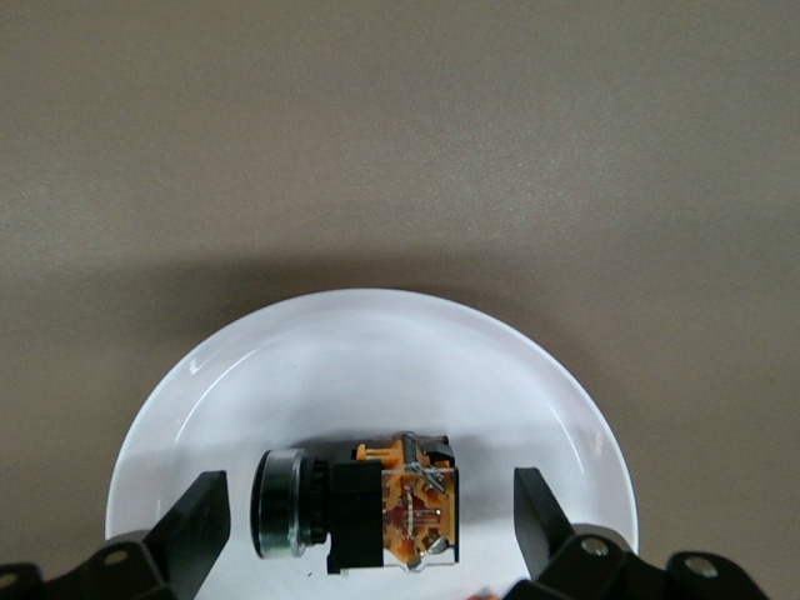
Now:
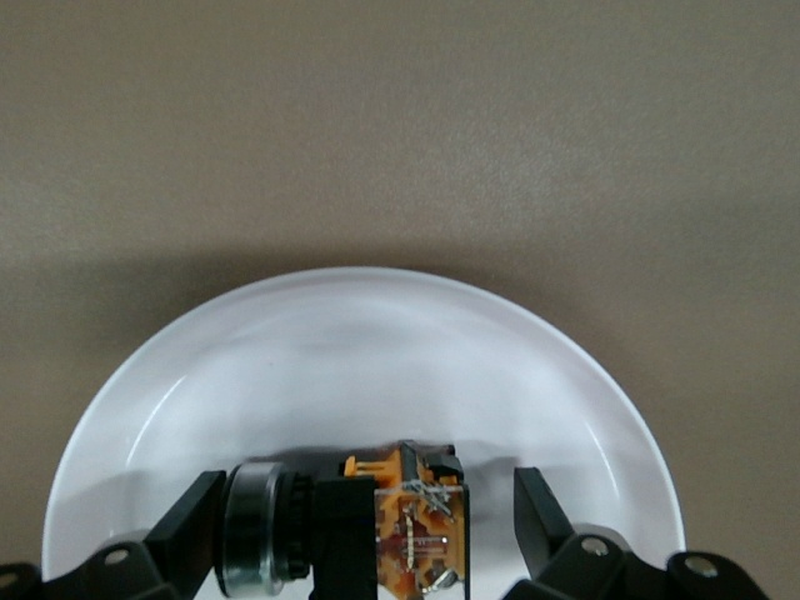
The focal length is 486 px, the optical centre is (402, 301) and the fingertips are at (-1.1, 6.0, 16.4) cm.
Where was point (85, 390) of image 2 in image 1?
[138, 387]
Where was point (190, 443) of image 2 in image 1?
[227, 430]
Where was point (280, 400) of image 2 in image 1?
[302, 396]
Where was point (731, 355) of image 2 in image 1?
[684, 362]
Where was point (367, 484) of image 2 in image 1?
[375, 467]
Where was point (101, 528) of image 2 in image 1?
[153, 495]
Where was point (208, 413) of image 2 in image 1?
[242, 405]
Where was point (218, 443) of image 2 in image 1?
[250, 431]
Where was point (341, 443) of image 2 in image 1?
[353, 432]
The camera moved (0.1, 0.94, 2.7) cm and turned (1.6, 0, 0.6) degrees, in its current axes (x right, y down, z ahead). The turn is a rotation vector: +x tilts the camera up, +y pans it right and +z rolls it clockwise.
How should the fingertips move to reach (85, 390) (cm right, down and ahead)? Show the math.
Same point in image 1: (138, 387)
Lens distortion: small
With the camera's turn undone = (138, 387) rotated by (-1.6, 0, -0.6) degrees = (138, 404)
Shift in x = 138 − 85 = 53 px
Pixels from centre = 138 − 402 = -264 px
Depth = (focal length × move right − pixels from centre × move ahead) ÷ shift = (486 × 0.1 − (-264) × 2.7) ÷ 53 = (48.6 − (-712.8)) ÷ 53 = 761.4 ÷ 53 = 14.4 cm
Right of the camera = (x − centre x) × depth ÷ focal length = (85 − 402) × 14.4 ÷ 486 = -9.4 cm
Down from the camera = (y − centre y) × depth ÷ focal length = (390 − 301) × 14.4 ÷ 486 = 2.6 cm
From the fingertips = (right, down, depth) − fingertips = (-9.4, 2.6, 14.4) − (-1.1, 6.0, 16.4) = (-8.3, -3.4, -2.0) cm
If I closed now, would that point be between the fingertips? no
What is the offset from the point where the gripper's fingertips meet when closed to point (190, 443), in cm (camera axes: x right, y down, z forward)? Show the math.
Same point in image 1: (227, 430)
Lens distortion: small
With the camera's turn undone = (227, 430) rotated by (-1.6, 0, -0.6) degrees = (227, 446)
Shift in x = 227 − 190 = 37 px
Pixels from centre = 227 − 402 = -175 px
Depth = (focal length × move right − pixels from centre × move ahead) ÷ shift = (486 × 0.1 − (-175) × 2.7) ÷ 37 = (48.6 − (-472.5)) ÷ 37 = 521.1 ÷ 37 = 14.1 cm
Right of the camera = (x − centre x) × depth ÷ focal length = (190 − 402) × 14.1 ÷ 486 = -6.2 cm
Down from the camera = (y − centre y) × depth ÷ focal length = (443 − 301) × 14.1 ÷ 486 = 4.1 cm
From the fingertips = (right, down, depth) − fingertips = (-6.2, 4.1, 14.1) − (-1.1, 6.0, 16.4) = (-5.1, -1.9, -2.3) cm
If I closed now, would that point be between the fingertips? no
